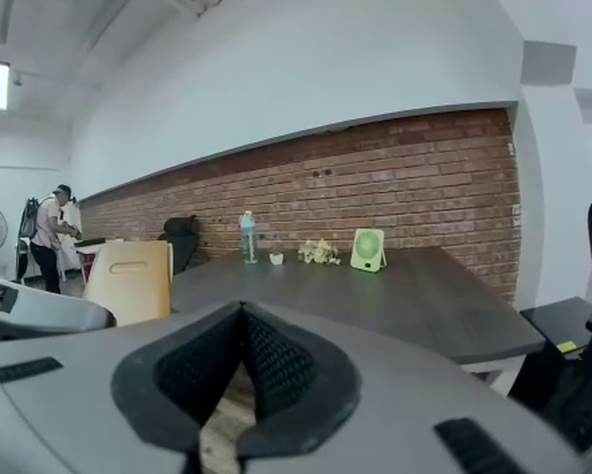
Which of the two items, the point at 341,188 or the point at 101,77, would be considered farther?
the point at 101,77

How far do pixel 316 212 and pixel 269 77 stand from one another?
85.7 cm

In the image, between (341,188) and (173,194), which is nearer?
(341,188)

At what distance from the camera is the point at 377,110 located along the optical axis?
86.2 centimetres

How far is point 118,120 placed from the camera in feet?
4.901

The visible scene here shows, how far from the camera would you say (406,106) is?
2.684 ft

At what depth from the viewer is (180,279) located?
0.787 m

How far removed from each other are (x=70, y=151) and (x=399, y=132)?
5.258 m

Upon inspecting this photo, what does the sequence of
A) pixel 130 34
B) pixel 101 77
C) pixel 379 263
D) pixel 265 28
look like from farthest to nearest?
1. pixel 101 77
2. pixel 130 34
3. pixel 265 28
4. pixel 379 263

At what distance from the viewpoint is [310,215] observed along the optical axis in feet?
3.921

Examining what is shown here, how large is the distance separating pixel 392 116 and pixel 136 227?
248.9 centimetres

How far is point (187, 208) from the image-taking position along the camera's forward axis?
149.5cm

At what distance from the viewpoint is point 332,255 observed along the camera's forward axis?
3.241 feet

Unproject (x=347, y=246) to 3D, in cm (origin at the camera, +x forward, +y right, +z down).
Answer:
(116.3, 28.6, 5.5)

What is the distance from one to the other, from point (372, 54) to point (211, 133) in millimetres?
1073

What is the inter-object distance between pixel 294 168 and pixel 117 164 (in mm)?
2042

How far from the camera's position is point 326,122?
94.5cm

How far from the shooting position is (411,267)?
803 mm

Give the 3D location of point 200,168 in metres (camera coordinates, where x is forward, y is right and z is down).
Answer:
(1.384, -0.727, -0.527)

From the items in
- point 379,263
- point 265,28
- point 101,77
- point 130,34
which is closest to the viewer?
point 379,263

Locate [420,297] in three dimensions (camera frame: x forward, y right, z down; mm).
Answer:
(570, 364, 178)

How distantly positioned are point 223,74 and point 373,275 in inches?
57.91

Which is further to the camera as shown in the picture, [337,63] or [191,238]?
[191,238]
